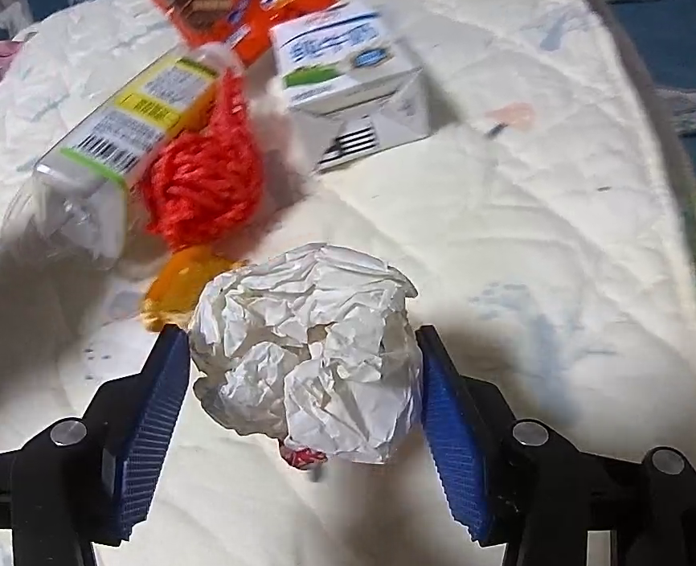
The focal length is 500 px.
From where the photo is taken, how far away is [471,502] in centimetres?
7.8

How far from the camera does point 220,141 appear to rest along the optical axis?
0.204 m

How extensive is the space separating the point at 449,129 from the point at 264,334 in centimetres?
17.8

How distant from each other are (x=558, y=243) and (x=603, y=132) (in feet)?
0.260

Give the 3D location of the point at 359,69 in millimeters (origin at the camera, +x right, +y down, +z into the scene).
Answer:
(7, -99, 218)

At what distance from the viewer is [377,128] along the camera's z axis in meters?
0.231

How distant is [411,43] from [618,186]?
17.9 cm

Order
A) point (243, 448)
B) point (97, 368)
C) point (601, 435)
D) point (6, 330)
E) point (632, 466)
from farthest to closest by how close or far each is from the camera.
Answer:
point (6, 330)
point (97, 368)
point (243, 448)
point (601, 435)
point (632, 466)

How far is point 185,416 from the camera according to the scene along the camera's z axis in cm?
18.1

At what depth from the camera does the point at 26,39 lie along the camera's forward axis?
21.93 inches

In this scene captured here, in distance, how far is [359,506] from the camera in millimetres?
151

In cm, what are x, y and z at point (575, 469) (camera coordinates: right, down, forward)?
(3.7, 3.1, 7.1)

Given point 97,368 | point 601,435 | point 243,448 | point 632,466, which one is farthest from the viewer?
point 97,368

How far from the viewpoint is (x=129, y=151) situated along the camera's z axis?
0.194 m

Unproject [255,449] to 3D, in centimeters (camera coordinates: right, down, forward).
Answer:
(-3.2, 6.0, 16.9)

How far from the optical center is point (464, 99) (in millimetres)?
258

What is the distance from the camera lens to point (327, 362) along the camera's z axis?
10.3cm

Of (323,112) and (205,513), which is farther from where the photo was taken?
(323,112)

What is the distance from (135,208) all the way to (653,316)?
0.704 feet

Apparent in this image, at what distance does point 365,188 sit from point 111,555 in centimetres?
19.5

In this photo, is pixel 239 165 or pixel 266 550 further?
pixel 239 165

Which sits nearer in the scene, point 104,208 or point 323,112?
point 104,208

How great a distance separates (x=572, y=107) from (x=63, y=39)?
58.7 cm
